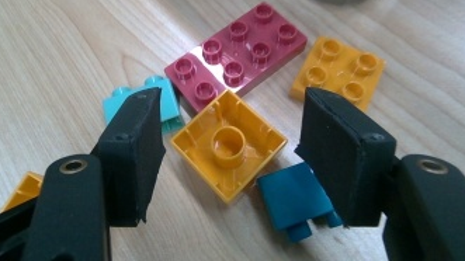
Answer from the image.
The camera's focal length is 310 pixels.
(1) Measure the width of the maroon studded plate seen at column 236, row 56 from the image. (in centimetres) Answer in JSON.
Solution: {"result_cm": 3.2}
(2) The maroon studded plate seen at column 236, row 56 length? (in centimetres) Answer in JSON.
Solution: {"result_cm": 6.2}
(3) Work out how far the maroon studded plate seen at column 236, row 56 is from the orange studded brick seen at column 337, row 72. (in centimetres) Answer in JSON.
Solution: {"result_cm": 4.6}
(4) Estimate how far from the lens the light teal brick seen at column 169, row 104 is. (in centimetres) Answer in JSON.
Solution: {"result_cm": 12.9}
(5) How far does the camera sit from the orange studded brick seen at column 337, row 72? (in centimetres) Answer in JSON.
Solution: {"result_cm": 13.6}
